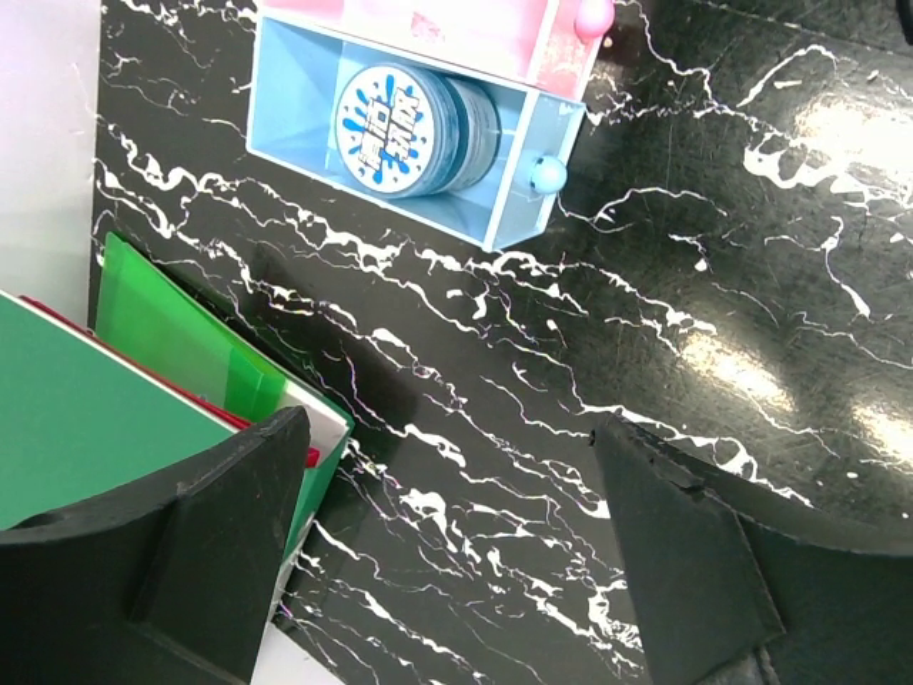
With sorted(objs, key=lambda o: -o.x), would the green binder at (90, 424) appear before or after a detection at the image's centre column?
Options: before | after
after
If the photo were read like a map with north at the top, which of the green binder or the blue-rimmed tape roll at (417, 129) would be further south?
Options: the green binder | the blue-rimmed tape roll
the green binder
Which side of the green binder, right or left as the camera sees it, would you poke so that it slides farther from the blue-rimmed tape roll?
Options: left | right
right
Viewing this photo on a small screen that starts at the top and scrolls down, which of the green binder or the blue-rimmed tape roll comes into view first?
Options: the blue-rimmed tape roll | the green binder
the blue-rimmed tape roll
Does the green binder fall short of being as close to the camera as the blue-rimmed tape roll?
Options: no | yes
yes
